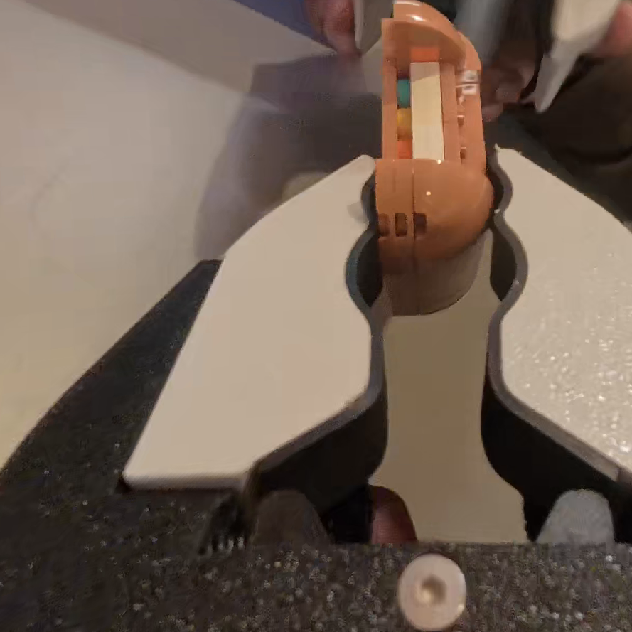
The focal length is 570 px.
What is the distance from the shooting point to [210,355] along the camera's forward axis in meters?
0.084

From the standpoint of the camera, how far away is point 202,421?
0.077 metres

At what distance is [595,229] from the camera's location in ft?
0.300

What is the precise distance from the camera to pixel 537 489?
74 mm

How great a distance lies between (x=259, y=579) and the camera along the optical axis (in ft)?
0.192

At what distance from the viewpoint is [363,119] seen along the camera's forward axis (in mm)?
270

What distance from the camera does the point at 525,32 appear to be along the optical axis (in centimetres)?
19.8
